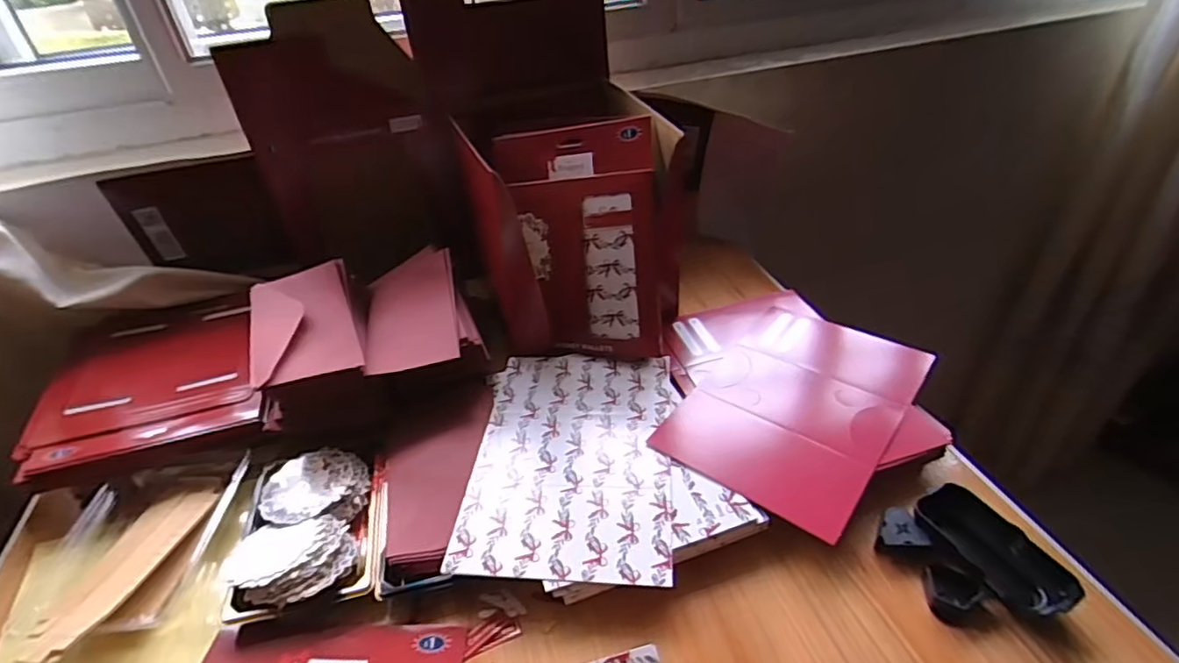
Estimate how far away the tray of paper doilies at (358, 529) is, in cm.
52.1
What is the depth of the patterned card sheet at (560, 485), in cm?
55.3
